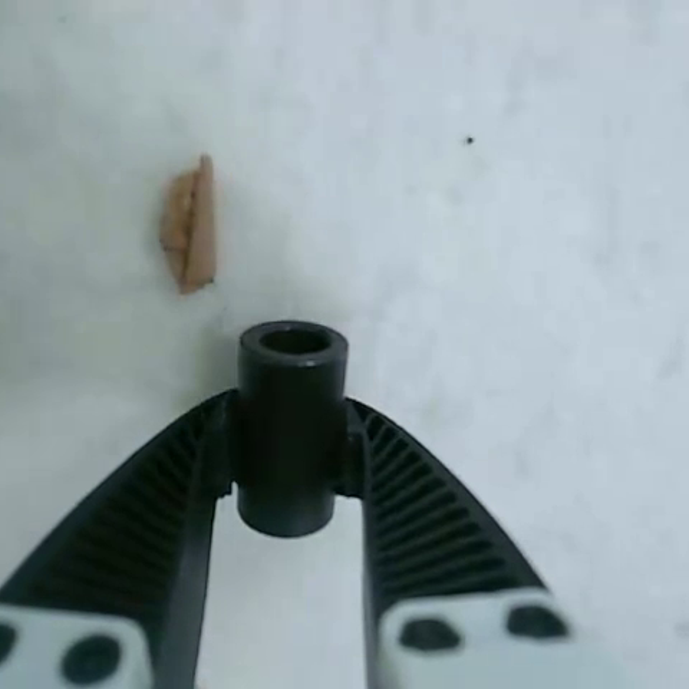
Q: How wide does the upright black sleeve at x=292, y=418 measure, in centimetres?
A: Around 2.2 centimetres, I'd say.
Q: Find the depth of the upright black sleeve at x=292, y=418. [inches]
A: Roughly 4.3 inches from the viewpoint.
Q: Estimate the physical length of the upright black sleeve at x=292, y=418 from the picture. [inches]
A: close to 1.6 inches
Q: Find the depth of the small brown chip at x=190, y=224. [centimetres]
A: Roughly 10.7 centimetres from the viewpoint.
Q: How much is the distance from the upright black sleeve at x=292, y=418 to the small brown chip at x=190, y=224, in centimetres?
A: Estimated: 3.7 centimetres.
